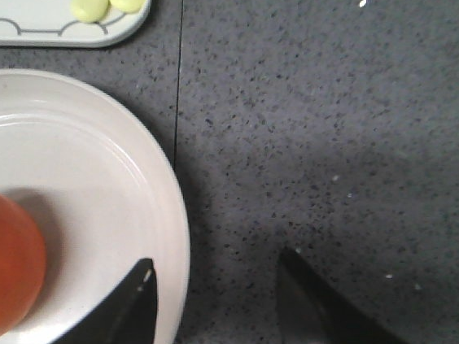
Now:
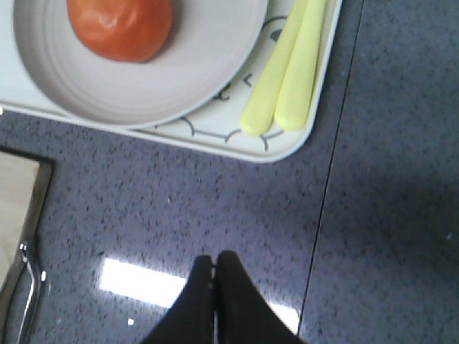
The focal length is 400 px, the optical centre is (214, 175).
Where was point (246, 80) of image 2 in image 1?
out of view
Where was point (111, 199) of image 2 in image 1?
out of view
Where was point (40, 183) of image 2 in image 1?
out of view
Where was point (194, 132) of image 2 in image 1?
[19, 29]
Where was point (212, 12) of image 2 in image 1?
out of view
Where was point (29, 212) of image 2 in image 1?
out of view
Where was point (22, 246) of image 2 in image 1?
out of view
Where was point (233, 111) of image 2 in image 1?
[63, 2]
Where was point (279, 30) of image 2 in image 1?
out of view
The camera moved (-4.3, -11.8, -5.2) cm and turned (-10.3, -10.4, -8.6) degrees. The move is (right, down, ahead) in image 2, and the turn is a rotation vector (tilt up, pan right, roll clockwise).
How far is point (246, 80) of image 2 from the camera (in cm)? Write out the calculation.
In image 1: out of view, so can't triangulate
Depth by eye: about 29.7 cm
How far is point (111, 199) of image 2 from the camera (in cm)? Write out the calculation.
In image 1: out of view, so can't triangulate
Depth by eye: about 31.3 cm
